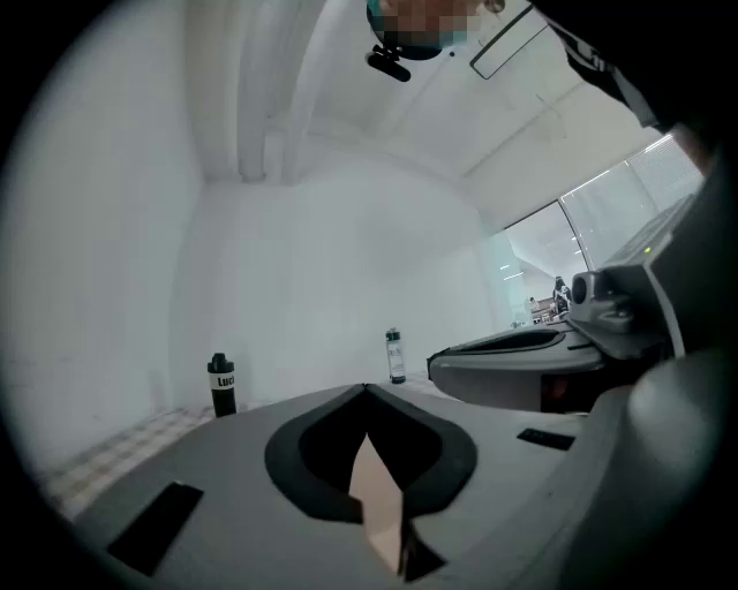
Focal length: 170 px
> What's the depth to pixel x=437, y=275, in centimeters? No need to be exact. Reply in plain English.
In this image, the depth of pixel x=437, y=275 is roughly 118 centimeters.
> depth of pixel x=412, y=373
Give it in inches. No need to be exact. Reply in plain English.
Seen from the camera, pixel x=412, y=373 lies at a depth of 35 inches.
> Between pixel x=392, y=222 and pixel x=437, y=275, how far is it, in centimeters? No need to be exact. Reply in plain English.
Taking depth into account, pixel x=437, y=275 and pixel x=392, y=222 are 49 centimeters apart.
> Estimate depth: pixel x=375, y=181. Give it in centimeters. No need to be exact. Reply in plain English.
The depth of pixel x=375, y=181 is 120 centimeters.
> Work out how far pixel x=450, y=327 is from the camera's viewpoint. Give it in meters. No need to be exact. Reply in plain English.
The camera sees pixel x=450, y=327 at a depth of 1.11 meters.
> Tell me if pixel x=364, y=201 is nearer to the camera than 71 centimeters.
No.
